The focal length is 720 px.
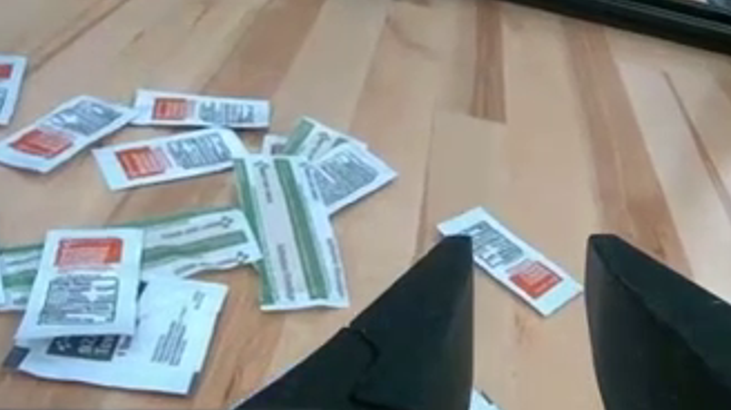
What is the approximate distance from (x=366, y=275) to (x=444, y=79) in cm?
19.4

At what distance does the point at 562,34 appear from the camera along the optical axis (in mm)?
549

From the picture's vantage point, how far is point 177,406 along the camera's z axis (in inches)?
9.31

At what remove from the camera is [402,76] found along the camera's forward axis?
44.2 centimetres

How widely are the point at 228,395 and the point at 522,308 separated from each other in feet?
0.391

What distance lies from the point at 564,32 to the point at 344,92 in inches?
9.17

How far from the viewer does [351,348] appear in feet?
0.236

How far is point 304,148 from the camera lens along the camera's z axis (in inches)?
14.20

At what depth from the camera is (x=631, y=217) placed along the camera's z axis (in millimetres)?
359

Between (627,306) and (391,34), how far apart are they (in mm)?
427

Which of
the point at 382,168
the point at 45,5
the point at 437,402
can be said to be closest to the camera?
the point at 437,402

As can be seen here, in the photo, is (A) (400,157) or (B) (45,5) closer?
(A) (400,157)

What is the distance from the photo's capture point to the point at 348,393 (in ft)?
0.207

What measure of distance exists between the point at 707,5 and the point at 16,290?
58.8cm

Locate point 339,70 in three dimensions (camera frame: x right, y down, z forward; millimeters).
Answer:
(-14, -81, 434)

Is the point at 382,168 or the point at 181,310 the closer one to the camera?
the point at 181,310

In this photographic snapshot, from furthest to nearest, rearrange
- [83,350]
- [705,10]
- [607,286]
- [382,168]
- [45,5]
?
[705,10]
[45,5]
[382,168]
[83,350]
[607,286]

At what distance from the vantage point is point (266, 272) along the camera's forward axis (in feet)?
0.948

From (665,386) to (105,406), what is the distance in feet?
0.648

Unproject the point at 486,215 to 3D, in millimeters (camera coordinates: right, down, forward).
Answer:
(58, 5, 338)

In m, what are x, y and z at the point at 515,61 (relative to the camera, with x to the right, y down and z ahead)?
(0.106, -0.101, 0.492)

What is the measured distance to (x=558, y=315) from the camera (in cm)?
29.3

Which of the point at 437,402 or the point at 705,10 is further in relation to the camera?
the point at 705,10
